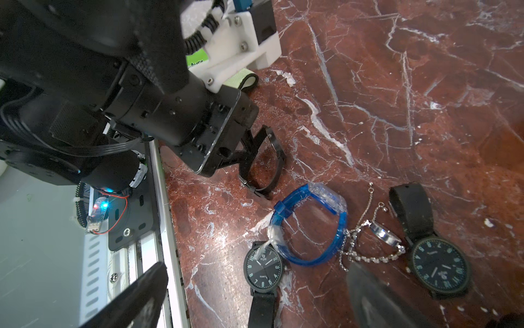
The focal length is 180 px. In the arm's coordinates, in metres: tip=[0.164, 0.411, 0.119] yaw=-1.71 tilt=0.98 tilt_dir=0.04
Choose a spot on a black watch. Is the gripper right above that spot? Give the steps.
Black watch: pixel (439, 265)
Where the gripper would land: (284, 271)
Gap right in the image ≈ 0.128 m
Gap up in the image ≈ 0.005 m
Image right, in the arm's axes = (cos(yaw), sin(yaw)) = (cos(-1.71), sin(-1.71)) = (-0.139, -0.990)
Image up, in the arm's axes = (-sin(yaw), cos(yaw)) = (0.990, -0.139)
Move = gap right × image right + gap up × image up = 0.128 × (-0.139, -0.990) + 0.005 × (0.990, -0.139) = (-0.013, -0.127) m
New position = tip + move = (0.164, 0.411) + (-0.013, -0.127) = (0.151, 0.284) m
Length of the move = √((-0.013)² + (-0.127)²) = 0.128 m
Lined up (within 0.02 m)? 0.128 ≥ 0.02, so no
